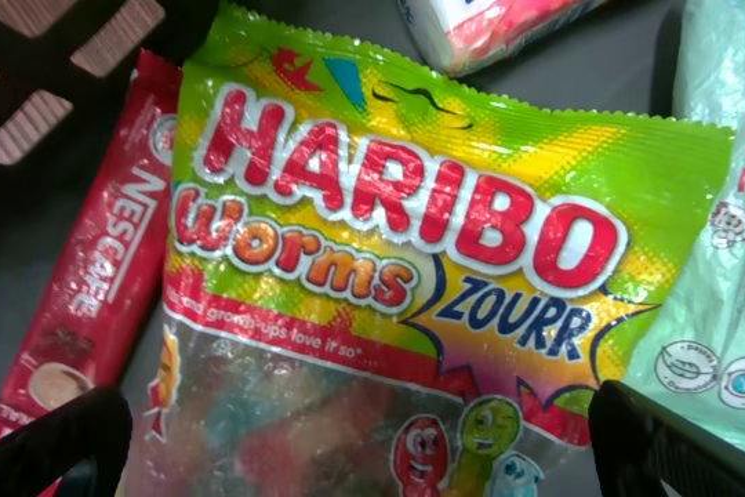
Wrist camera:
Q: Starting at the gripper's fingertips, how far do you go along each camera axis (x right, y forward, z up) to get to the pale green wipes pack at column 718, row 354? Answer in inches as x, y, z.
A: [3.5, 0.6, 0.3]
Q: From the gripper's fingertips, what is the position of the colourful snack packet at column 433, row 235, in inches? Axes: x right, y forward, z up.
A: [0.7, 0.6, 1.5]
